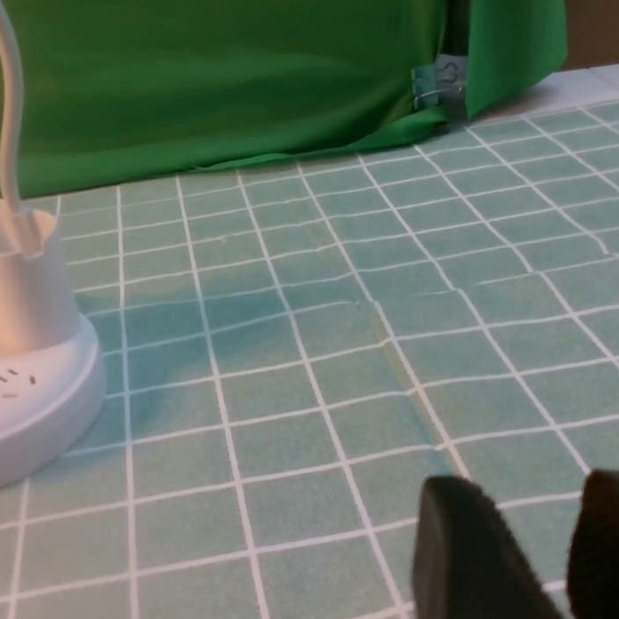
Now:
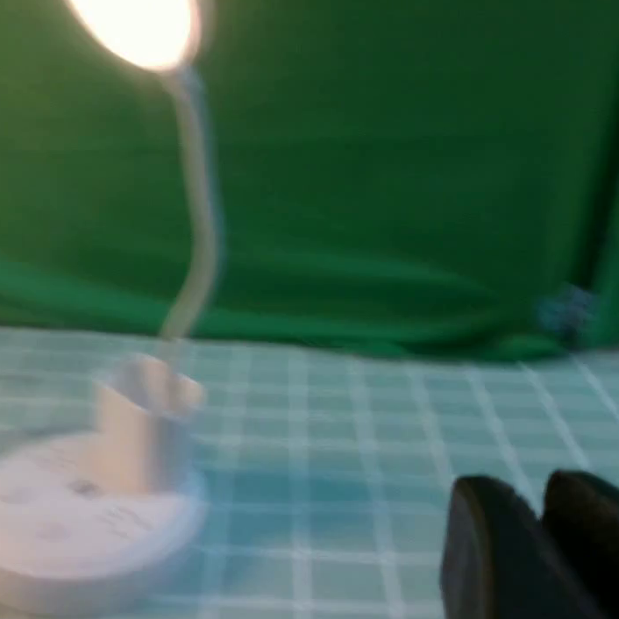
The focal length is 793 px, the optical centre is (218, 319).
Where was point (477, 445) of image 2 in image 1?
[381, 237]
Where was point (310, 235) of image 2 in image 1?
[167, 49]
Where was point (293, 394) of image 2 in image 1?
[182, 225]
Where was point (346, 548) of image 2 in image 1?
[261, 358]
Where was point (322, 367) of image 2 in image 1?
[209, 192]
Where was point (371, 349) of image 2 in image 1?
[257, 163]
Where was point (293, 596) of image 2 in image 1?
[220, 420]
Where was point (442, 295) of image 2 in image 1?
[319, 88]
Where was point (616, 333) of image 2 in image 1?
[502, 95]
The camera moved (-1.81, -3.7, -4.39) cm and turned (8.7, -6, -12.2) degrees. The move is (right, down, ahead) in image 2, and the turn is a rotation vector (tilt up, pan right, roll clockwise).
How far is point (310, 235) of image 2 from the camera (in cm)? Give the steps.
Match in image 1: (167, 49)
Lens distortion: small
Without the rotation = (167, 49) rotated by (-8.7, 6, 12.2) degrees = (294, 181)
Shift in y = 181 - 235 = -54 px
Pixels from centre = 181 - 319 = -138 px
Depth = (focal length * move down - pixels from centre * move ahead) / shift = (793 * (-3.7) - (-138) * (-4.39)) / (-54) = (-2934.1 - 605.82) / (-54) = -3539.92 / (-54) = 65.6 cm
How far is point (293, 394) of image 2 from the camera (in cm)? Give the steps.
Match in image 1: (182, 225)
Lens distortion: small
Without the rotation = (182, 225) rotated by (-8.7, 6, 12.2) degrees = (272, 348)
Shift in y = 348 - 394 = -46 px
Pixels from centre = 348 - 319 = 29 px
Depth = (focal length * move down - pixels from centre * move ahead) / shift = (793 * (-3.7) - 29 * (-4.39)) / (-46) = (-2934.1 - (-127.31)) / (-46) = -2806.79 / (-46) = 61.0 cm
